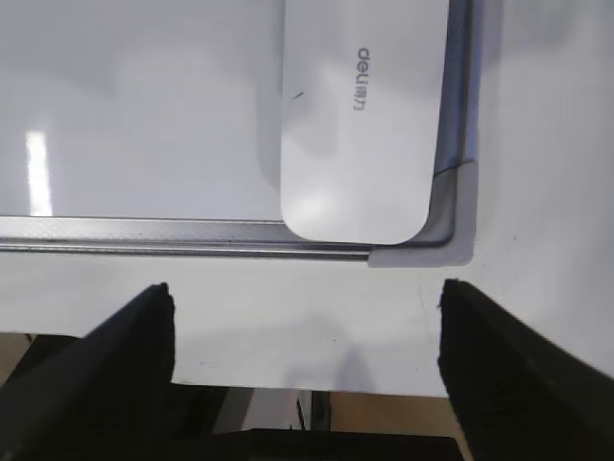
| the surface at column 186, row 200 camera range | 0.23 meters |
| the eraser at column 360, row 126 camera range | 0.18 meters |
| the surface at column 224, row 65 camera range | 0.22 meters |
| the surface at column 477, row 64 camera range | 0.21 meters |
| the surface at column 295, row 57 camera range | 0.18 meters |
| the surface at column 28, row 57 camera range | 0.22 meters |
